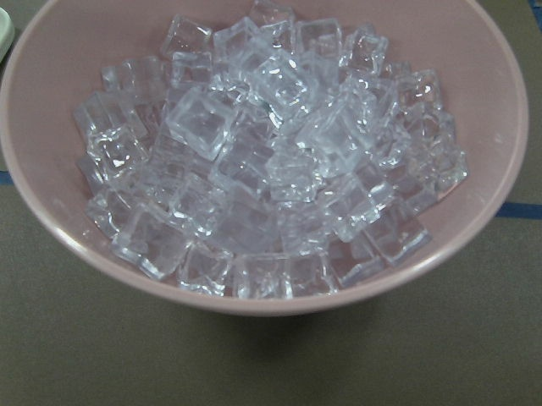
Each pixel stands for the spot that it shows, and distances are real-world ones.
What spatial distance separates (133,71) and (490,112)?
172mm

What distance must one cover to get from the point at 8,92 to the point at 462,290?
0.235 m

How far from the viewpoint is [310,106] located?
20.0 centimetres

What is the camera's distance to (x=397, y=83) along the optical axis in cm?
20.5

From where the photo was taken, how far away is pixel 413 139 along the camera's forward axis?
192 millimetres

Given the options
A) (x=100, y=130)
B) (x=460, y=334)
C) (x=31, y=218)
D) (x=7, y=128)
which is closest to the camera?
(x=7, y=128)

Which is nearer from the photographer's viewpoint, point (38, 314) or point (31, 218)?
point (38, 314)

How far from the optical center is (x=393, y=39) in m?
0.213

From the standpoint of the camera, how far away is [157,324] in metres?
0.202

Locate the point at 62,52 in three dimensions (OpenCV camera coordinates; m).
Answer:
(-0.096, -0.071, 0.181)

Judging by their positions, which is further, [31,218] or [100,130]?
[31,218]

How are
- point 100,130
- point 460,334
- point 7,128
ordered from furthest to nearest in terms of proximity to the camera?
point 460,334, point 100,130, point 7,128

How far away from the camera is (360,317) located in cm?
20.5

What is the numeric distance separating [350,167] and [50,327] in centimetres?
17.0

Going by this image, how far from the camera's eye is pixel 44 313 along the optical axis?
0.204 meters

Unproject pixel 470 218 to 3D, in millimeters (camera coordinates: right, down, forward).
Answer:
(68, 5, 135)

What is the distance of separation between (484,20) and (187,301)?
17.2 centimetres

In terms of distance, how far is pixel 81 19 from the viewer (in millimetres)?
187

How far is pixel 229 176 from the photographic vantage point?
0.597 feet

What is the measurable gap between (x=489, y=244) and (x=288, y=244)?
134mm

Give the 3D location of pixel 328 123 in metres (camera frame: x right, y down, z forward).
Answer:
(0.027, -0.039, 0.190)

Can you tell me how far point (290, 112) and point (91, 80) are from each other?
10.0 cm
